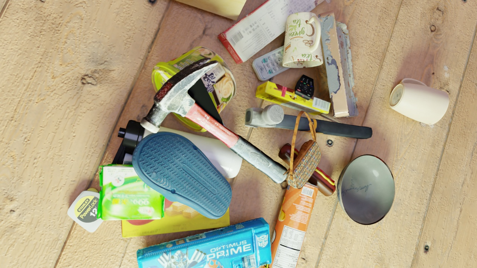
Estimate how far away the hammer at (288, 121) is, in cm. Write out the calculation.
Edge pixels: (244, 115), (372, 129)
Actual size parallel to the image plane ≈ 26.5 cm
Apparent size = sqrt((372 - 244)^2 + (129 - 115)^2) = 129 px
Focal length ≈ 340 px
Depth = focal length * actual size / apparent size = 340 * 26.5 / 129 = 69.8 cm
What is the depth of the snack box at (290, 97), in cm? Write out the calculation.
Edge pixels: (257, 87), (329, 110)
Actual size parallel to the image plane ≈ 16.0 cm
Apparent size = sqrt((329 - 257)^2 + (110 - 87)^2) = 76 px
Depth = focal length * actual size / apparent size = 340 * 16.0 / 76 = 71.6 cm
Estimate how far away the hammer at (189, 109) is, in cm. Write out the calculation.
Edge pixels: (141, 120), (286, 179)
Actual size parallel to the image plane ≈ 27.1 cm
Apparent size = sqrt((286 - 141)^2 + (179 - 120)^2) = 157 px
Depth = focal length * actual size / apparent size = 340 * 27.1 / 157 = 58.7 cm
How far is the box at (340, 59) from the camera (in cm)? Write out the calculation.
Edge pixels: (331, 12), (344, 116)
Actual size parallel to the image plane ≈ 22.6 cm
Apparent size = sqrt((344 - 331)^2 + (116 - 12)^2) = 105 px
Depth = focal length * actual size / apparent size = 340 * 22.6 / 105 = 73.2 cm
